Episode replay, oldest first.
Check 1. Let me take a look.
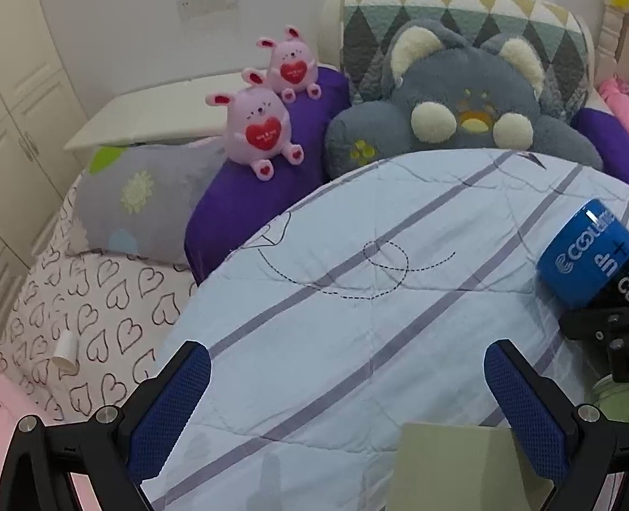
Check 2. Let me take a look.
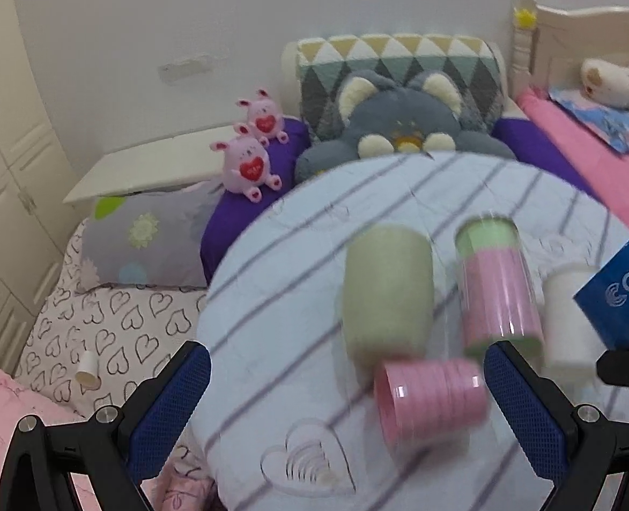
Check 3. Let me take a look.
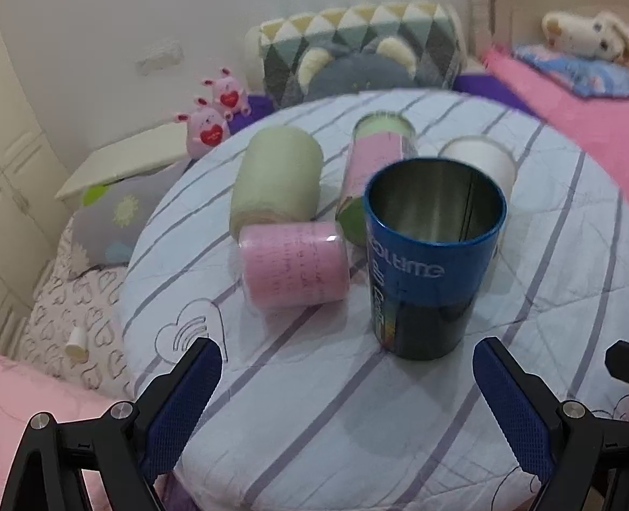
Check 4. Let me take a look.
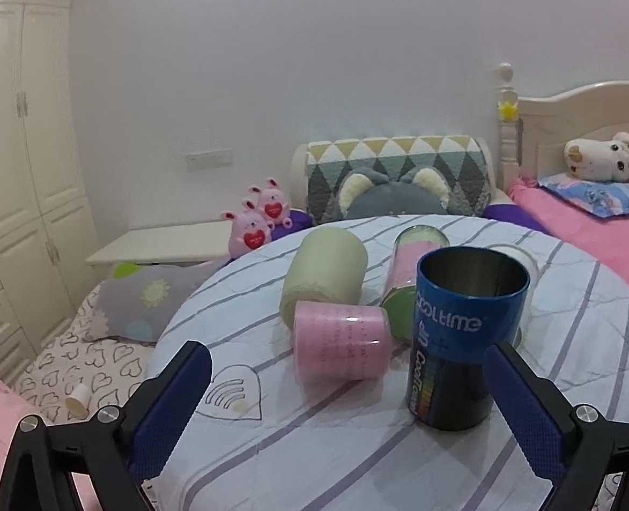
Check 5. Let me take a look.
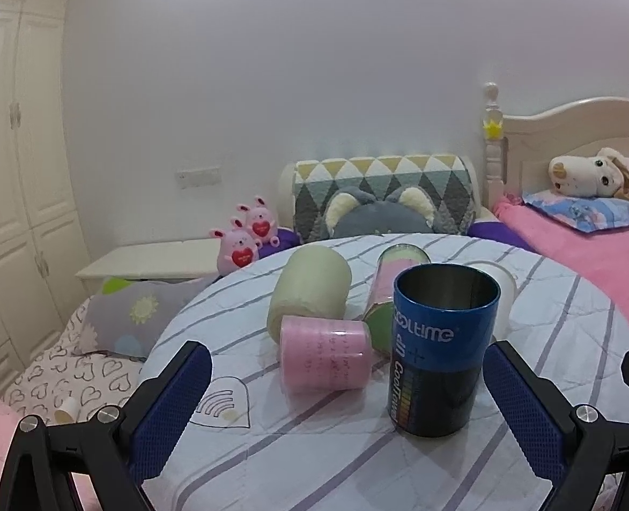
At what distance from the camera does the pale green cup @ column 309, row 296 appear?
11.6 in
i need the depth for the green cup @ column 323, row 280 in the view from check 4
11.1 in
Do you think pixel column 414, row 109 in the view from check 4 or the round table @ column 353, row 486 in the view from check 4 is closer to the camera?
The round table @ column 353, row 486 in the view from check 4
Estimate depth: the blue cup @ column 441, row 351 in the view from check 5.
6.5 in
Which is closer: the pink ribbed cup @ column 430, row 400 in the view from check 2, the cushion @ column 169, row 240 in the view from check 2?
The pink ribbed cup
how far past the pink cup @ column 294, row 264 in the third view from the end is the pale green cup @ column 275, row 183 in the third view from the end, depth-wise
1.9 in
